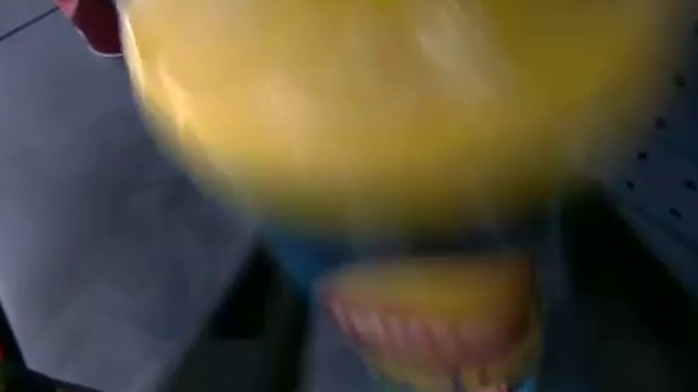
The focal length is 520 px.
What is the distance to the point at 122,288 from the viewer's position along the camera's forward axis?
282mm

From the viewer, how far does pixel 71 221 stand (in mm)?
316

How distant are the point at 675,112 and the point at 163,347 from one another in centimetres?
25.1

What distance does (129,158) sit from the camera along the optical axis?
0.34 m

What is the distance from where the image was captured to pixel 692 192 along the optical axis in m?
0.21

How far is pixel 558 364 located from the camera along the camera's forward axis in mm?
209

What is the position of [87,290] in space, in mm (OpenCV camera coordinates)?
(-137, 50, 286)

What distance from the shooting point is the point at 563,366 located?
8.20 inches

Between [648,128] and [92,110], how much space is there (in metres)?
0.34

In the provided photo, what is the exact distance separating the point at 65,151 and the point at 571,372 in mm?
326

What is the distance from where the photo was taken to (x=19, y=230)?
32.1 cm

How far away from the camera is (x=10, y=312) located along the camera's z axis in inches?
11.41

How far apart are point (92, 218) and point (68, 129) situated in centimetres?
8.4

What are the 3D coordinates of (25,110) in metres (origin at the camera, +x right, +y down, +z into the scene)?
(-0.225, -0.059, 0.386)

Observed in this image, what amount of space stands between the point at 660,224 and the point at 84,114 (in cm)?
36.1

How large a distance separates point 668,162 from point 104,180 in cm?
30.8

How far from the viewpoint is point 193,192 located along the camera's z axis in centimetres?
30.9

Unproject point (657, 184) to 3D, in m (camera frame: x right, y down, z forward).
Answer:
(0.139, -0.005, 0.221)
